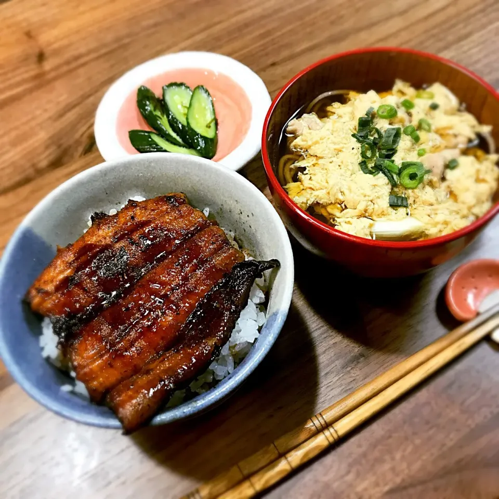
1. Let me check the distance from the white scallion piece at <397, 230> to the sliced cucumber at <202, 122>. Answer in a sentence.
The vector from the white scallion piece at <397, 230> to the sliced cucumber at <202, 122> has a length of 15.5 centimetres.
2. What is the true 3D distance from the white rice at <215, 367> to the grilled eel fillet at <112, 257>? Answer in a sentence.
The white rice at <215, 367> and the grilled eel fillet at <112, 257> sit about 6.8 centimetres from each other.
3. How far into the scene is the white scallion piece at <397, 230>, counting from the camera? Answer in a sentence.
The camera is separated from the white scallion piece at <397, 230> by 31.6 centimetres.
